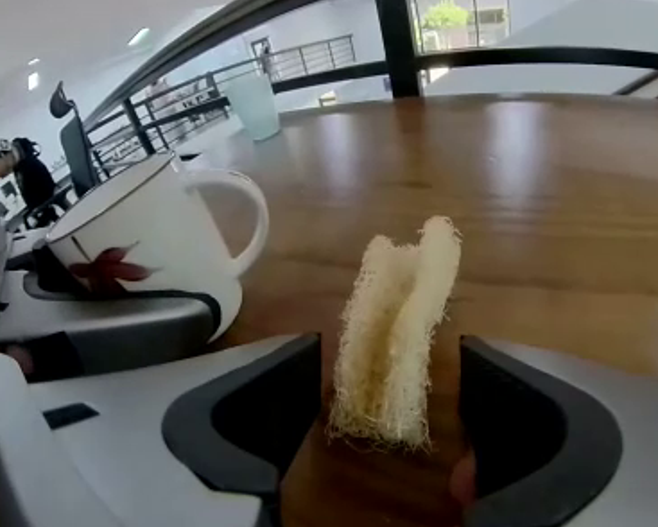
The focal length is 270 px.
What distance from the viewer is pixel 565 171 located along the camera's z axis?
6.15 inches

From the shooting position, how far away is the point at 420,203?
0.19 metres

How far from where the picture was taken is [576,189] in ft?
0.46

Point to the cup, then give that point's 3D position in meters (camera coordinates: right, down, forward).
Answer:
(153, 237), at (-0.077, -0.009, 0.114)

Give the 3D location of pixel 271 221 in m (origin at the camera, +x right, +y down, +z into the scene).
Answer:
(-0.050, -0.035, 0.237)

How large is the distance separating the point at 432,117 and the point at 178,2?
4955 mm

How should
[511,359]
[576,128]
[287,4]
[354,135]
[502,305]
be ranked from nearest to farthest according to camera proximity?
[511,359], [502,305], [576,128], [354,135], [287,4]

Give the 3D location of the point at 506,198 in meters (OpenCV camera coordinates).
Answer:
(0.124, -0.042, 0.161)

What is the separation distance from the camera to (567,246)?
118 mm

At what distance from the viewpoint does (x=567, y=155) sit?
6.60 inches

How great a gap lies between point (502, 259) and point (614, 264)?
0.209 feet

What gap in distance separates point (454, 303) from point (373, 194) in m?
0.12

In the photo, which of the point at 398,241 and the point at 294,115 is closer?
the point at 398,241

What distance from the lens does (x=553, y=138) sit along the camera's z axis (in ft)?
0.62

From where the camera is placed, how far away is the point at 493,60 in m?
0.33

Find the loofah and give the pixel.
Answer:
(398,325)

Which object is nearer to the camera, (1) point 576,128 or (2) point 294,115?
(1) point 576,128

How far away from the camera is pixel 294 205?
24.5cm

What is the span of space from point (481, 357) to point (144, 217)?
144 millimetres
